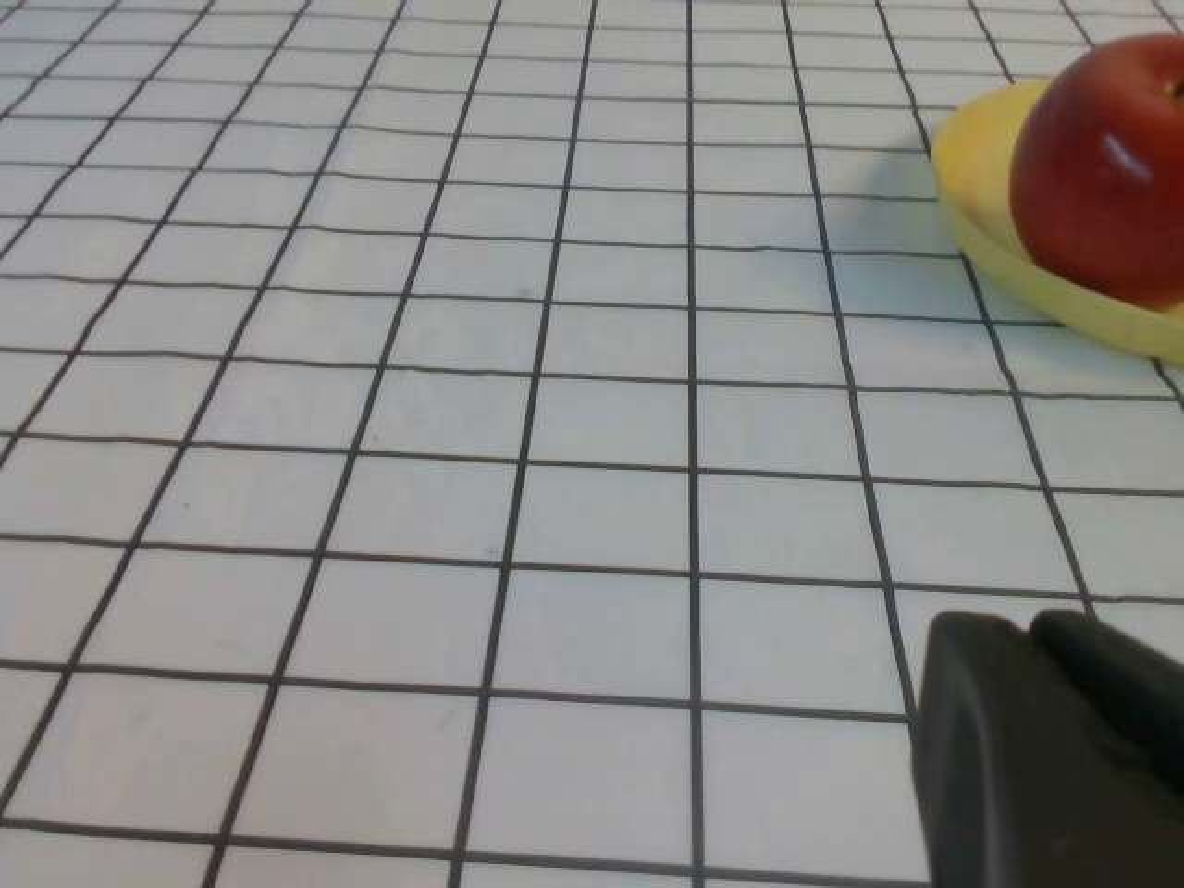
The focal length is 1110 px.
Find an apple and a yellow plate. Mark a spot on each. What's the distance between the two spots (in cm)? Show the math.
Apple: pixel (1099, 148), depth ≈ 32.2 cm
Yellow plate: pixel (975, 143), depth ≈ 43.3 cm
Offset in the image plane ≈ 3.3 cm
Depth offset = 43.3 - 32.2 = 11.1 cm
Total distance = sqrt(offset in the image plane^2 + depth offset^2) = sqrt(3.3^2 + 11.1^2) = 11.6 cm
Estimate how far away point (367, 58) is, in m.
0.521
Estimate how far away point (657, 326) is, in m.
0.364
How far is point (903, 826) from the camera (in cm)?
23.5
